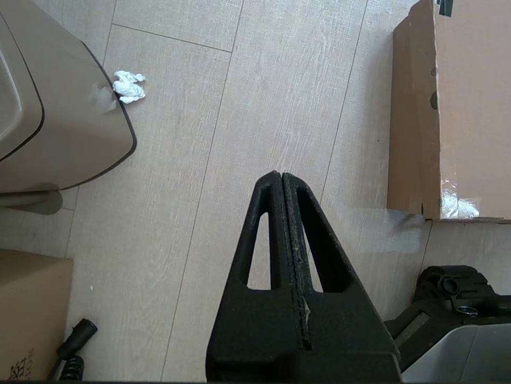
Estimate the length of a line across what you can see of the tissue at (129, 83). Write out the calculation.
Real size ≈ 5.5 cm
Edges: (129, 72), (129, 102)
Size in the image = 102 − 72 = 30 px
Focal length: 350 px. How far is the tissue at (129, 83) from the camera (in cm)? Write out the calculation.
Distance = focal length × real size / size in the image = 350 × 5.5 / 30 = 64.2 cm
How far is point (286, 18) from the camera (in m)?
0.64
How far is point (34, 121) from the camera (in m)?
0.34
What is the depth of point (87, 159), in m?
0.53
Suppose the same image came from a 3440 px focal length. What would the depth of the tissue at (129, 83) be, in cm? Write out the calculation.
Distance = focal length × real size / size in the image = 3440 × 5.5 / 30 = 630.7 cm
